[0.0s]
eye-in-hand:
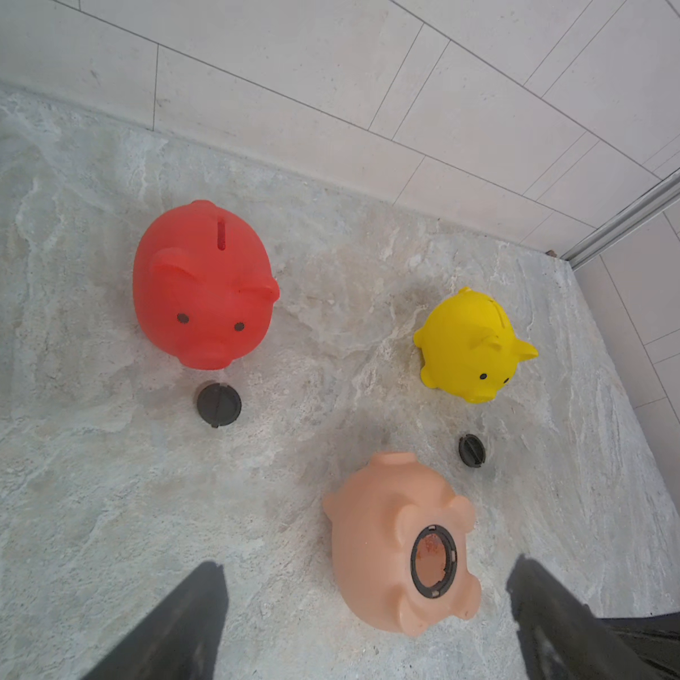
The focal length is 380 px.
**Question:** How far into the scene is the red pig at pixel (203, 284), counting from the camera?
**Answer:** 25.8cm

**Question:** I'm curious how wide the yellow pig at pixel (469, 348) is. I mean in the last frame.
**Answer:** 11.5cm

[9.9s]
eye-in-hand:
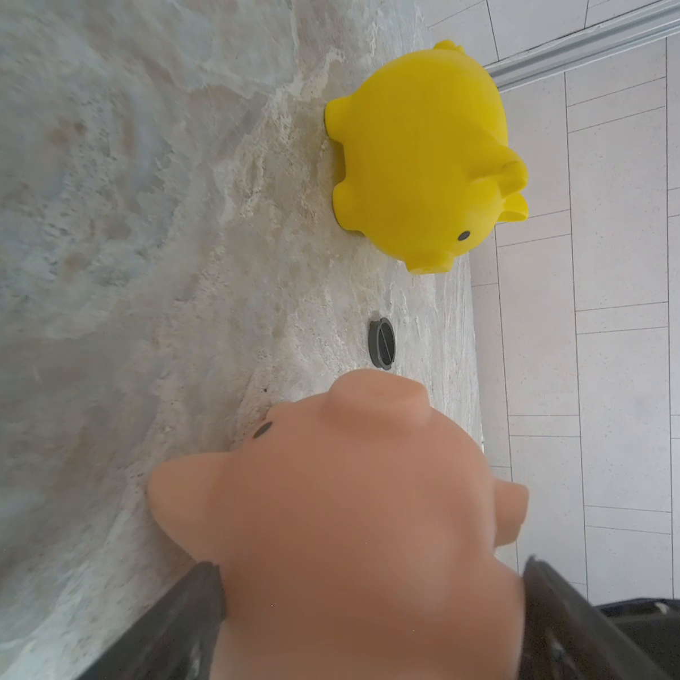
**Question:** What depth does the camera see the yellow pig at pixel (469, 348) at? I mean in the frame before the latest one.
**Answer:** 39.2cm

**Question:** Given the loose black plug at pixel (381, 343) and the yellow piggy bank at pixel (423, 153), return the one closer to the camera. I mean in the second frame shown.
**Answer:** the yellow piggy bank

